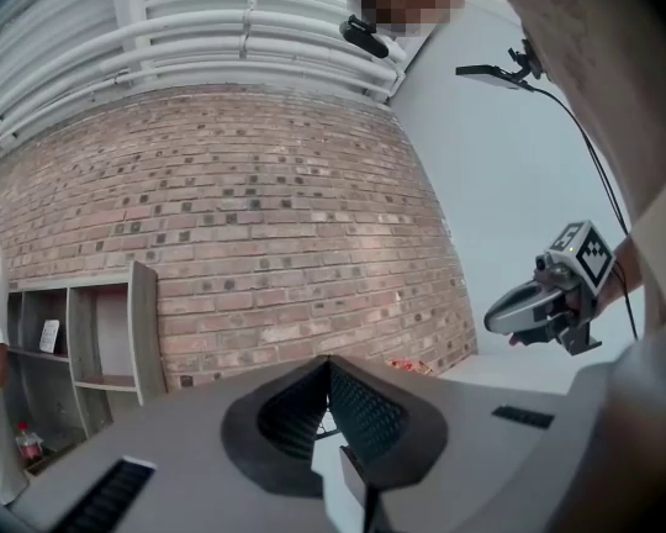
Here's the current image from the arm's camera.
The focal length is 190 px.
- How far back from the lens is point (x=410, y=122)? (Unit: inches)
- Approx. 45.9 in
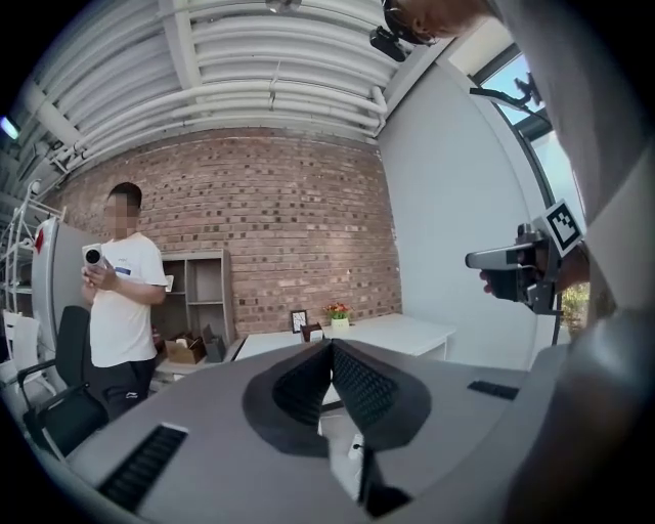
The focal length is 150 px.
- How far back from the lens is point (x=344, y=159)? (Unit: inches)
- Approx. 53.1 in
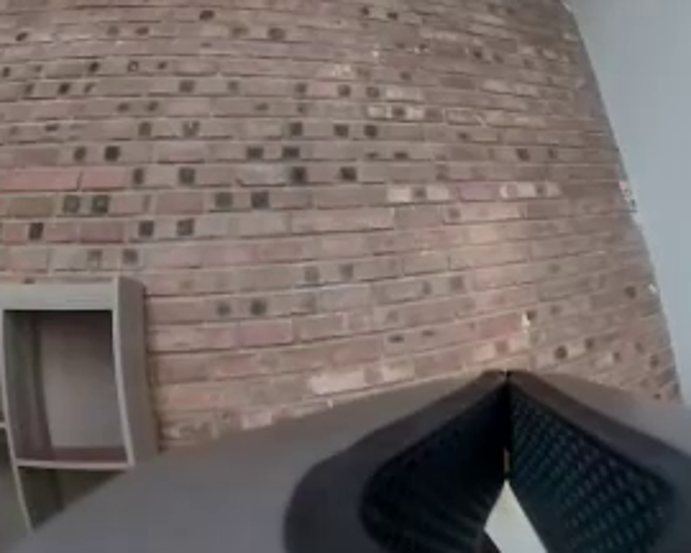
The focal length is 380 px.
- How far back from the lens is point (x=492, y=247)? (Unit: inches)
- Approx. 38.0 in
